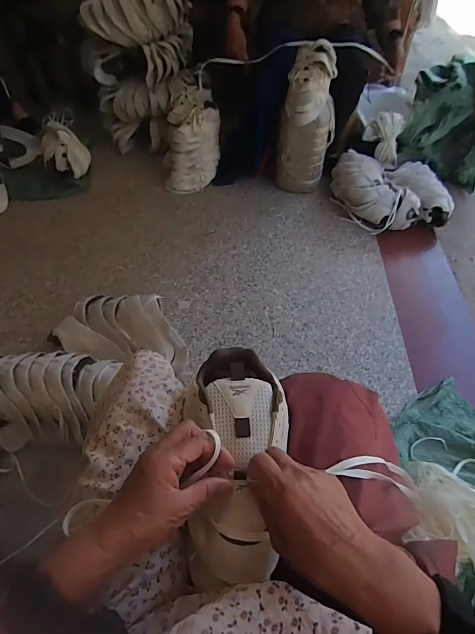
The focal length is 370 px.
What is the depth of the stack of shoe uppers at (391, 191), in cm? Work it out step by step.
Opposite edges: (329, 185), (454, 208)
Physical size: about 45.9 cm
Apparent size = sqrt((454 - 329)^2 + (208 - 185)^2) = 127 px
Distance from the camera = focal length * physical size / apparent size = 370 * 45.9 / 127 = 133.7 cm
